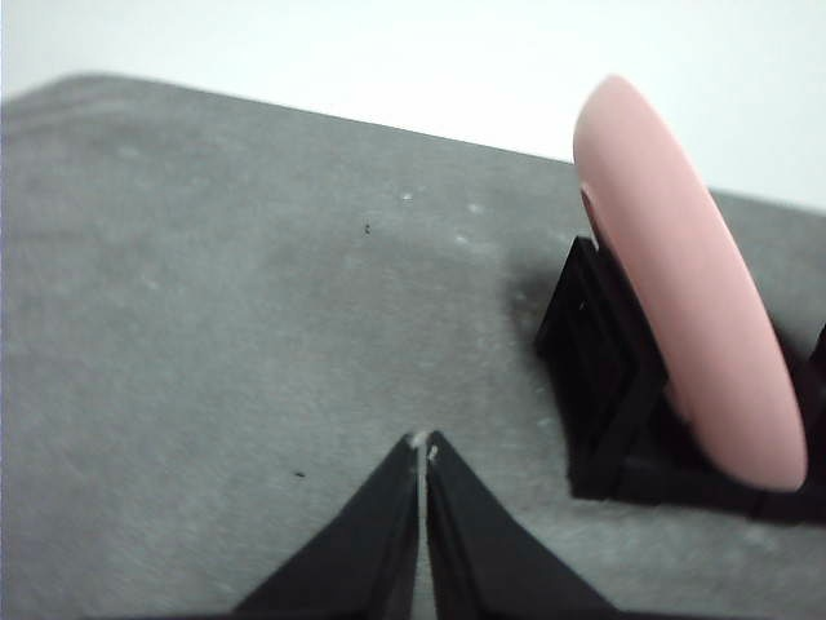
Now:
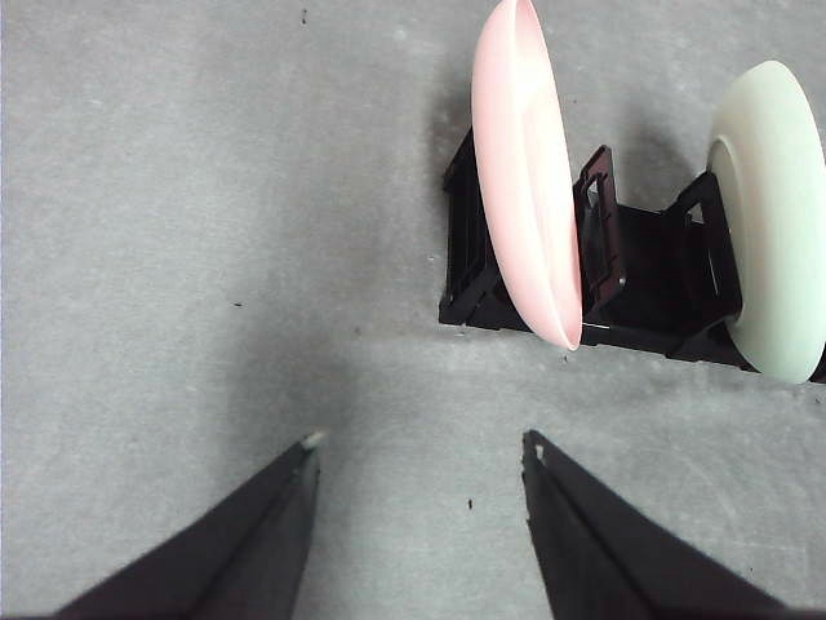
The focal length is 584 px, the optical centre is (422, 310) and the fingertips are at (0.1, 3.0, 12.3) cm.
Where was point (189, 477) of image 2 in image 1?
out of view
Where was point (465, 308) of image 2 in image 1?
[608, 464]
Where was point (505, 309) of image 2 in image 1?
[664, 465]
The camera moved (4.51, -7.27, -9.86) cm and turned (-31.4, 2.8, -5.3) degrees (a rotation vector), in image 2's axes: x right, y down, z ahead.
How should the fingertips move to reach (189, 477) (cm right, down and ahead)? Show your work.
In image 1: out of view, so can't triangulate
Estimated depth ~ 30.5 cm
Right of the camera = (x - centre x) * depth / focal length = (189 - 422) * 30.5 / 584 = -12.2 cm
Down from the camera = (y - centre y) * depth / focal length = (477 - 310) * 30.5 / 584 = 8.7 cm
Offset = (right, down, depth) - fingertips = (-12.2, 8.7, 30.5) - (0.1, 3.0, 12.3) = (-12.3, 5.7, 18.2) cm
Between the fingers? no
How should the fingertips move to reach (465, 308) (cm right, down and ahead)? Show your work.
In image 1: (608, 464)
Lens distortion: small
With the camera's turn undone = (608, 464) rotated by (31.4, -2.8, 5.3) degrees = (577, 152)
Parallax in y = 152 - 308 = -156 px
Pixels from centre = 152 - 310 = -158 px
Depth = (focal length * move down - pixels from centre * move ahead) / parallax = (584 * (-7.27) - (-158) * (-9.86)) / (-156) = (-4245.68 - 1557.88) / (-156) = -5803.56 / (-156) = 37.2 cm
Right of the camera = (x - centre x) * depth / focal length = (465 - 422) * 37.2 / 584 = 2.7 cm
Down from the camera = (y - centre y) * depth / focal length = (308 - 310) * 37.2 / 584 = -0.1 cm
Offset = (right, down, depth) - fingertips = (2.7, -0.1, 37.2) - (0.1, 3.0, 12.3) = (2.6, -3.1, 24.9) cm
Between the fingers? no
